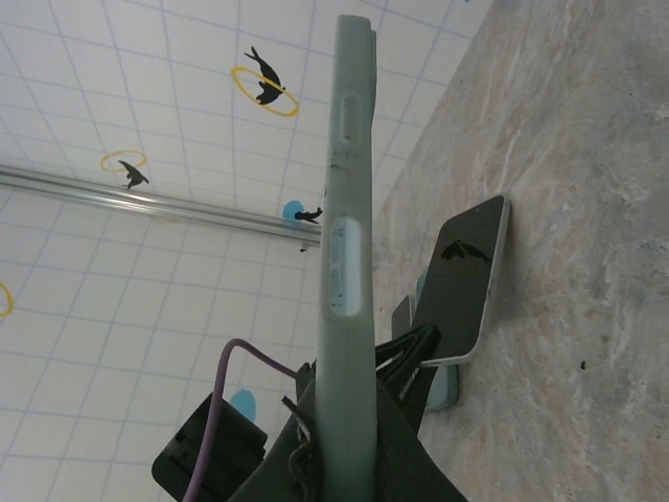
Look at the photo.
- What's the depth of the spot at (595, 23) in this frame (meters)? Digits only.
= 0.263
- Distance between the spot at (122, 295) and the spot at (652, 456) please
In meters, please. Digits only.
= 0.787
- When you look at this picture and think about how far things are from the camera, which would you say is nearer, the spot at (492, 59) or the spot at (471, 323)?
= spot at (471, 323)
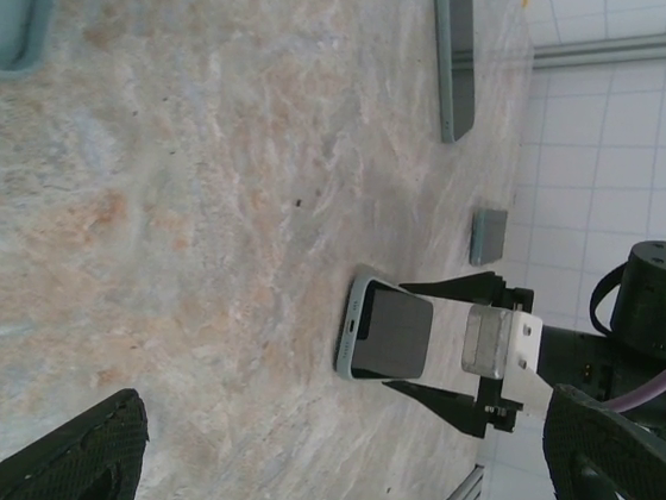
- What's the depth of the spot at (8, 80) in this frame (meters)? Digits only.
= 0.138
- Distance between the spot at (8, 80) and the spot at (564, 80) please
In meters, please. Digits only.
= 0.883
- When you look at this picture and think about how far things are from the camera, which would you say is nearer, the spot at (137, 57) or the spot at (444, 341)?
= spot at (137, 57)
